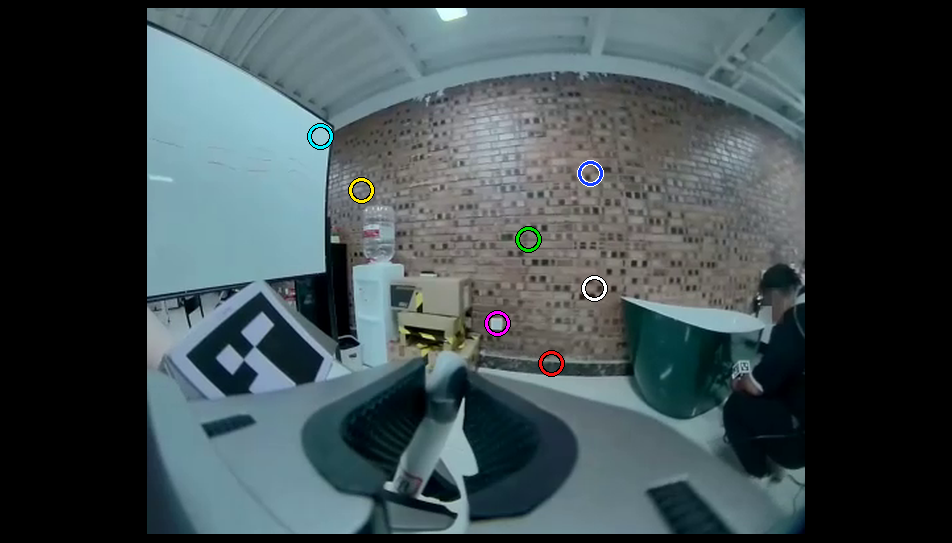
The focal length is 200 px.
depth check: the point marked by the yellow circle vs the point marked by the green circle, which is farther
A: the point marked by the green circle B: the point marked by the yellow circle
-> B
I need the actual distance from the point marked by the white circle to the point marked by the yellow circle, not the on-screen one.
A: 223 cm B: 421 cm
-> A
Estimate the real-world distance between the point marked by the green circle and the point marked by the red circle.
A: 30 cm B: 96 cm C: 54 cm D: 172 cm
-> B
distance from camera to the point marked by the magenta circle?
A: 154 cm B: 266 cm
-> A
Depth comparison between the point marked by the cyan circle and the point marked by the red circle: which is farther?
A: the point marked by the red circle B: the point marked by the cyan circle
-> A
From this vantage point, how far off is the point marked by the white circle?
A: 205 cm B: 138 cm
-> B
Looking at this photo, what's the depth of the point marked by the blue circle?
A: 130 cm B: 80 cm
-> A
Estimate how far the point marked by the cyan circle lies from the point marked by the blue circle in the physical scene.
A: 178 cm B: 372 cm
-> A
